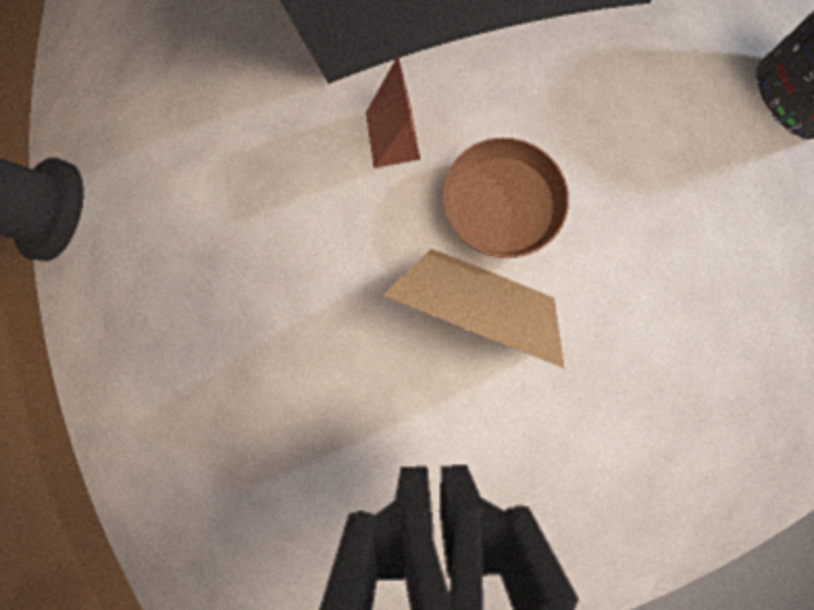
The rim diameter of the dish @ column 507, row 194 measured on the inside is 67 mm.
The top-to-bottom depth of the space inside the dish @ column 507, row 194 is 17 mm.
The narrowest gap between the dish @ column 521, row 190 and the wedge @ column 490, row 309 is 11 mm.
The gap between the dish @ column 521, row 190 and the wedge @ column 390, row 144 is 22 mm.
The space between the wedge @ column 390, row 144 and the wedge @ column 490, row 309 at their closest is 55 mm.
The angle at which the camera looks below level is 82°.
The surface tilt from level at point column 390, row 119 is 63°.
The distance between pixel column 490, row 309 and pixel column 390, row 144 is 107 mm.
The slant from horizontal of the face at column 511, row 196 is 0°.
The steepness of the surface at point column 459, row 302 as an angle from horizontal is 66°.
